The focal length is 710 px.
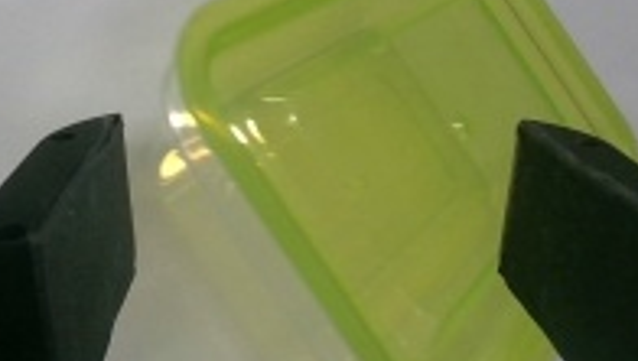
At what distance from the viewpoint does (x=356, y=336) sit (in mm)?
136

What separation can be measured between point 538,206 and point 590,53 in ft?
0.950

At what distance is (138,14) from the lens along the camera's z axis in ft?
0.649

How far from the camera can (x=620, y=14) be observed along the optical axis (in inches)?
16.18

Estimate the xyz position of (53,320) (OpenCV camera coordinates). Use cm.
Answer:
(-2.8, 1.5, 7.2)

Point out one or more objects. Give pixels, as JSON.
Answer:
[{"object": "lid", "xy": [382, 173]}]

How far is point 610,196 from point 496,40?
15.1 centimetres

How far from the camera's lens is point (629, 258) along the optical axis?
87 millimetres

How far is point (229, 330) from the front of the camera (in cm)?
17.8

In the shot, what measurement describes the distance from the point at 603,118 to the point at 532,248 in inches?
5.57

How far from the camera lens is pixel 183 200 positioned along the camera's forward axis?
0.602 feet

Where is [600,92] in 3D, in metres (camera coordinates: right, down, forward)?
(0.091, -0.029, 0.236)

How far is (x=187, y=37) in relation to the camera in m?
0.138

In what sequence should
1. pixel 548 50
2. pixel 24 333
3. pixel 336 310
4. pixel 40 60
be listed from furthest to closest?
pixel 548 50, pixel 40 60, pixel 336 310, pixel 24 333

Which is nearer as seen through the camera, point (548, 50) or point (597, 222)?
point (597, 222)

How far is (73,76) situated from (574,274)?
0.430 ft

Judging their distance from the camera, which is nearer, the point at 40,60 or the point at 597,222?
the point at 597,222

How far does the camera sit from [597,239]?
9.4 centimetres
